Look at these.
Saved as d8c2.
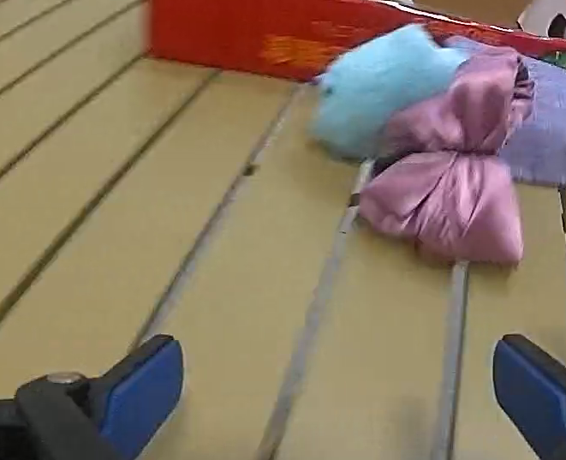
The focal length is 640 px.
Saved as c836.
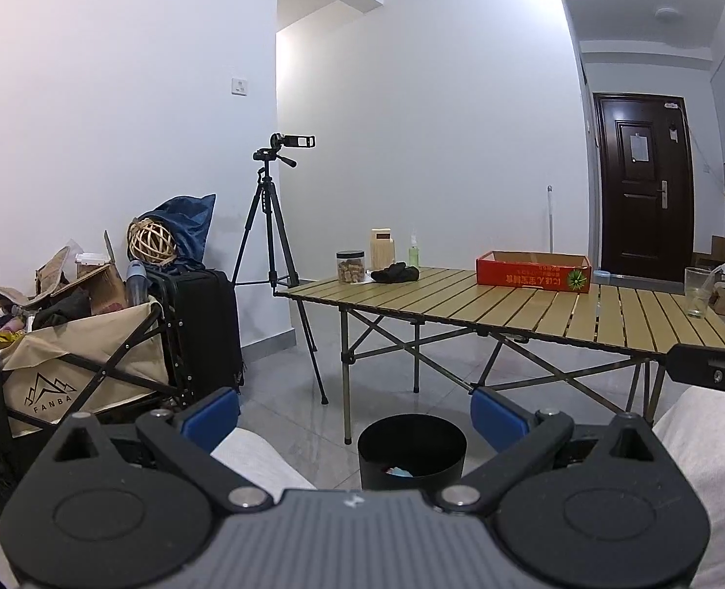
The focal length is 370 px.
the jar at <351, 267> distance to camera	111 centimetres
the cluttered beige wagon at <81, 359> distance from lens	72 centimetres
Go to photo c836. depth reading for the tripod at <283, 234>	158 centimetres
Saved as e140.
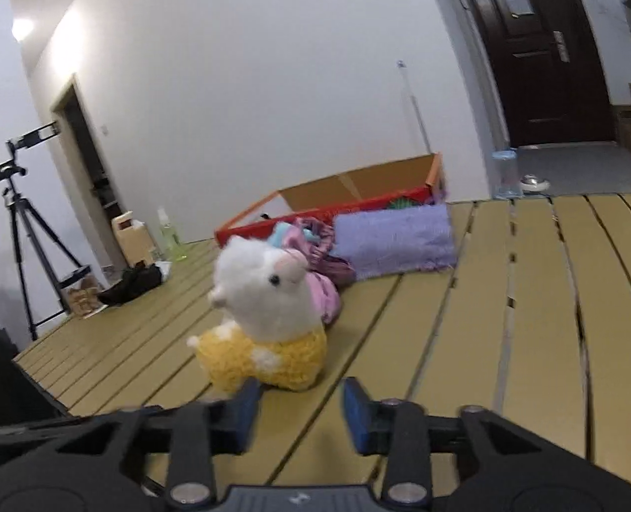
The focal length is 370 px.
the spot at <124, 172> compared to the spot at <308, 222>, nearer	the spot at <308, 222>
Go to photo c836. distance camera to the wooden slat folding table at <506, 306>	77 centimetres
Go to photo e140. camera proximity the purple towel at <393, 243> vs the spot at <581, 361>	the spot at <581, 361>
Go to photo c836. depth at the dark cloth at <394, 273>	108 centimetres
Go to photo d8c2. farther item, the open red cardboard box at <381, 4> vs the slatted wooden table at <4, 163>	the open red cardboard box
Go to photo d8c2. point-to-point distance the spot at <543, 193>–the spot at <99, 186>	25 centimetres
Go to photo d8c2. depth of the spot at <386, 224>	30 centimetres
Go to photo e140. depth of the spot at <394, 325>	30 centimetres
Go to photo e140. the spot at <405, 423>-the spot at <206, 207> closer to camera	the spot at <405, 423>
